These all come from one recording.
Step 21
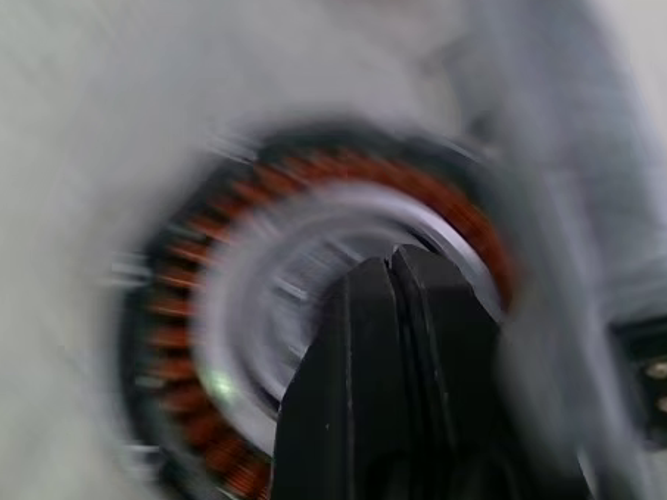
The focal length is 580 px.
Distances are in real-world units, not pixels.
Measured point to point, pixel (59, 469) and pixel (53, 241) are 1.9 inches apart.
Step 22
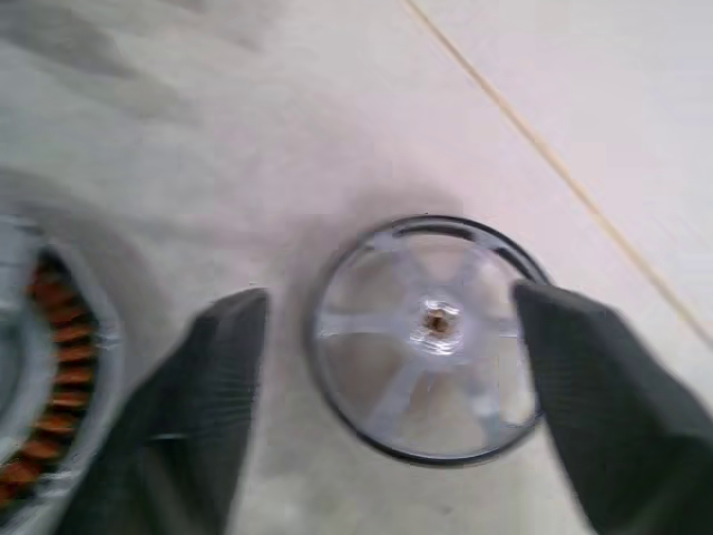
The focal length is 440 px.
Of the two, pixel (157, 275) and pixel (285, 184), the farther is pixel (285, 184).
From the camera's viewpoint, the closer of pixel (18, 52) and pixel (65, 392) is pixel (65, 392).
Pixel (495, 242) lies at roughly 6.6 inches from the camera.
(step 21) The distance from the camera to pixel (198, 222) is 4.4 inches.
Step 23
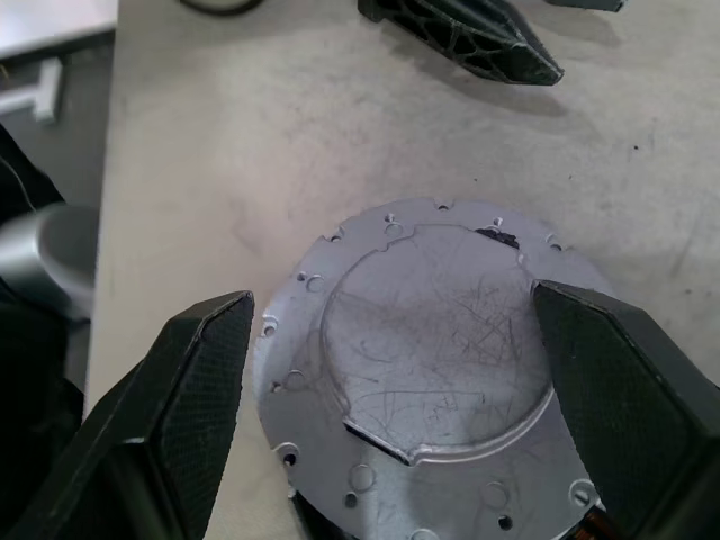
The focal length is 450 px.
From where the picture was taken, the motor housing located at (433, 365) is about 3.8 inches away.
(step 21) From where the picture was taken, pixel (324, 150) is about 4.5 inches away.
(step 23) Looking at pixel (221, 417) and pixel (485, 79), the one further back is pixel (485, 79).
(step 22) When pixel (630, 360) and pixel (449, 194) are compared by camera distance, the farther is pixel (449, 194).
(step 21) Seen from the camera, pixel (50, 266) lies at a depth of 4.9 inches.
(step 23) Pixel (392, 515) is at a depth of 3.2 inches.
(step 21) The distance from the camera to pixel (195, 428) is 4.0 inches.
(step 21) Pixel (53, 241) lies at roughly 5.0 inches from the camera.
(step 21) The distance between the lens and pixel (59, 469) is 4.3 inches.
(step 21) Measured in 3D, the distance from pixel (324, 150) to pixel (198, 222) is 1.1 inches.
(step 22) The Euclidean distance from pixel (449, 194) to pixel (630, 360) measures 5.5 inches.
